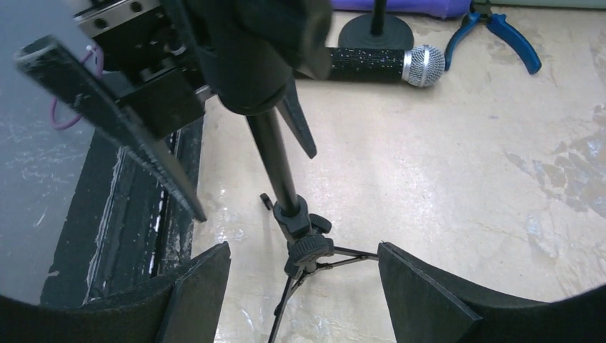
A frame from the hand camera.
**Sliding the black-silver microphone seen at x=413, y=66 toward the tripod seen at x=314, y=246? Push it right or left, as the camera sees it?**
Left.

**Suppose the image is mirrored top-to-bottom; is the black-silver microphone seen at x=413, y=66 then positioned lower in it than the tripod seen at x=314, y=246?**
Yes.

**If a lamp at the camera lit two equally pale objects, which would get less light, the black-silver microphone seen at x=413, y=66 or the tripod seen at x=314, y=246?**
The black-silver microphone.

**In image coordinates where y increases downward, which object has the smaller y value: the tripod seen at x=314, y=246 or the black-silver microphone seen at x=413, y=66?**
The black-silver microphone.

**Would the black-silver microphone seen at x=413, y=66 be left of centre in a horizontally flipped copy of this image?**
Yes.

